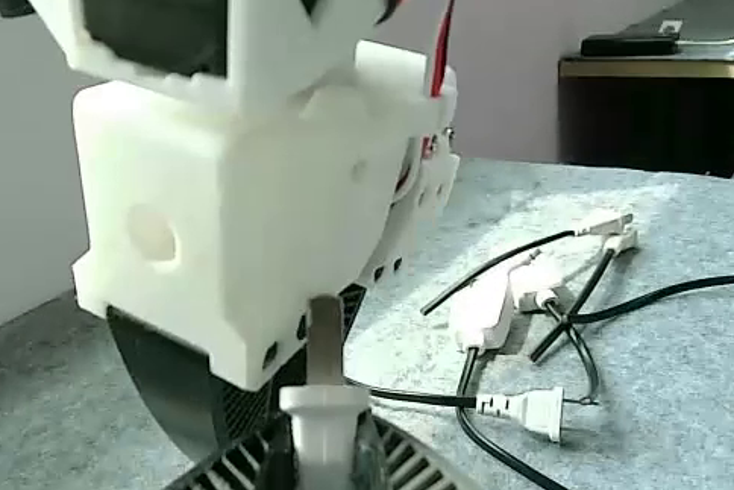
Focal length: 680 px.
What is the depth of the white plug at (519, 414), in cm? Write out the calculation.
Real size ≈ 3.3 cm
Endpoints: (486, 414), (561, 414)
Apparent size = 561 − 486 = 75 px
Distance = focal length × real size / apparent size = 680 × 3.3 / 75 = 29.9 cm
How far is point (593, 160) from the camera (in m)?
1.21
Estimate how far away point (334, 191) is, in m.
0.13
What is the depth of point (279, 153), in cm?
11.0
